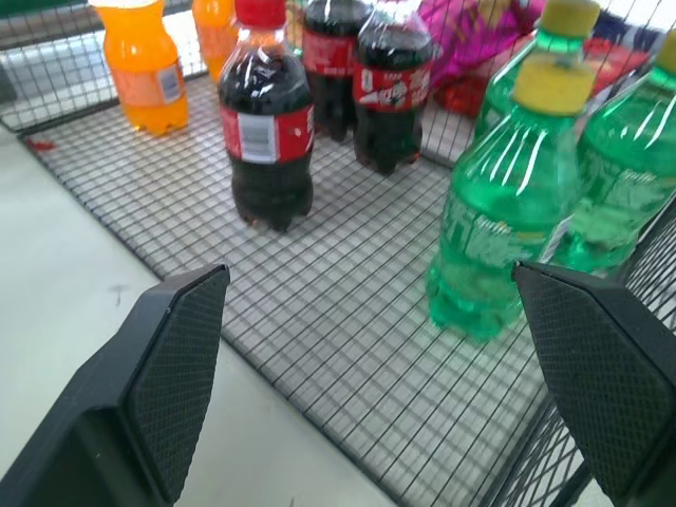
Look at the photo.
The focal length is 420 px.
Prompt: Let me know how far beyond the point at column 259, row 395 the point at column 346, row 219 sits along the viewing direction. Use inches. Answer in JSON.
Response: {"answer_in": 4.1}

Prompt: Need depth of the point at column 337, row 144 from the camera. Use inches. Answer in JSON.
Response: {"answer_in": 16.1}

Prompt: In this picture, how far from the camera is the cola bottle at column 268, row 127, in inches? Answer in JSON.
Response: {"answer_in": 10.2}

